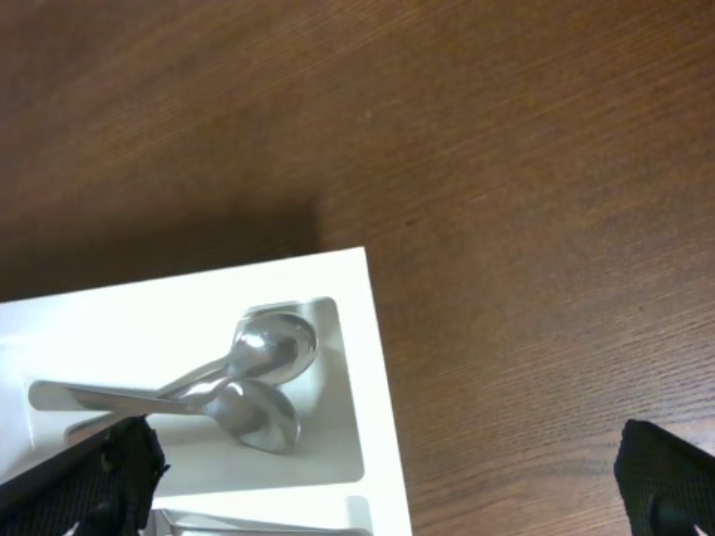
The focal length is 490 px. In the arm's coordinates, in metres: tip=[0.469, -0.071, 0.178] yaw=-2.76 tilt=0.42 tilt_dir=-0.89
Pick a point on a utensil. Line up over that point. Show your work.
Utensil: pixel (273, 352)
Going straight down, the gripper lands at: (426, 319)
Error right in the picture ≈ -0.085 m
Error up in the picture ≈ -0.019 m
Picture right, in the arm's axes = (cos(yaw), sin(yaw)) = (cos(-2.76), sin(-2.76)) = (-0.928, -0.372)
Picture up, in the arm's axes = (-sin(yaw), cos(yaw)) = (0.372, -0.928)
Move = error right × picture right + error up × picture up = -0.085 × (-0.928, -0.372) + (-0.019) × (0.372, -0.928) = (0.072, 0.049) m
New position = tip + move = (0.469, -0.071) + (0.072, 0.049) = (0.541, -0.022) m
Length of the move = √(0.072² + 0.049²) = 0.087 m
Lined up before moving (within 0.02 m)? 0.087 ≥ 0.02, so no
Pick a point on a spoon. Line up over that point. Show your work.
Spoon: pixel (249, 408)
Going straight down, the gripper lands at: (426, 319)
Error right in the picture ≈ -0.099 m
Error up in the picture ≈ -0.052 m
Picture right, in the arm's axes = (cos(yaw), sin(yaw)) = (cos(-2.76), sin(-2.76)) = (-0.928, -0.372)
Picture up, in the arm's axes = (-sin(yaw), cos(yaw)) = (0.372, -0.928)
Move = error right × picture right + error up × picture up = -0.099 × (-0.928, -0.372) + (-0.052) × (0.372, -0.928) = (0.073, 0.085) m
New position = tip + move = (0.469, -0.071) + (0.073, 0.085) = (0.542, 0.014) m
Length of the move = √(0.073² + 0.085²) = 0.112 m
Lined up before moving (within 0.02 m)? 0.112 ≥ 0.02, so no
